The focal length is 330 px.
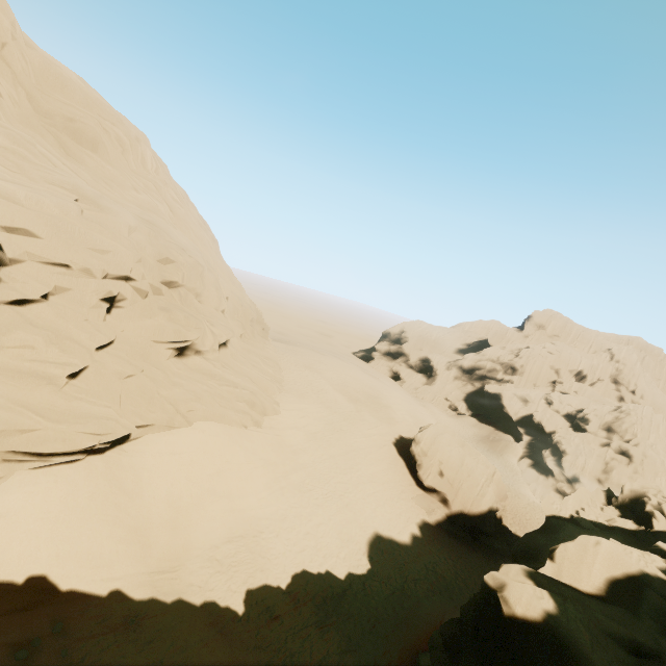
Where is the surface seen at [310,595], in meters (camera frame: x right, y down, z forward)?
(-1.15, 13.45, 17.05)

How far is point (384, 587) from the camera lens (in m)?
19.1

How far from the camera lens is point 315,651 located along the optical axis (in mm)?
14484

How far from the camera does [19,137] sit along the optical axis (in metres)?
15.3

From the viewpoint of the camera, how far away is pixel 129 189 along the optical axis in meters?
22.0

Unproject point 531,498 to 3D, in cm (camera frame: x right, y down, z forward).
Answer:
(2253, 1886, 3784)

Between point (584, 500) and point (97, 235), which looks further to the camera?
point (584, 500)

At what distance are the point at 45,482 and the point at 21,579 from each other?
304 centimetres

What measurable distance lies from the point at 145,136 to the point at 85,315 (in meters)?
19.6

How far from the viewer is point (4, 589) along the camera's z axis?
10.3 meters

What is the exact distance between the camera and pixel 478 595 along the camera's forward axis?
8.19 meters

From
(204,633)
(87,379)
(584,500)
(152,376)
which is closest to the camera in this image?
(204,633)

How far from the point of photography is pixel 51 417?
12602 mm

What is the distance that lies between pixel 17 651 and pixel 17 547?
113 inches

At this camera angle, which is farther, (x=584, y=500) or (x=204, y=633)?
(x=584, y=500)

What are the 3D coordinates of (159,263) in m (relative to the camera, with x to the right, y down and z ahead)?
(-10.03, -4.01, 19.28)

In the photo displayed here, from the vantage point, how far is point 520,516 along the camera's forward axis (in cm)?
3441

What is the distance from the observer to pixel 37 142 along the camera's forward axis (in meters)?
16.9

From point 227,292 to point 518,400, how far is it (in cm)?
5171

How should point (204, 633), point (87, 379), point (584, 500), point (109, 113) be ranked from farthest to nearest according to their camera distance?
point (109, 113), point (584, 500), point (87, 379), point (204, 633)

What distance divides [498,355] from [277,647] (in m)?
65.8

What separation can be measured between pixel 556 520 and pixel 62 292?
27324mm

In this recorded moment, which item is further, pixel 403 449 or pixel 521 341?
pixel 521 341
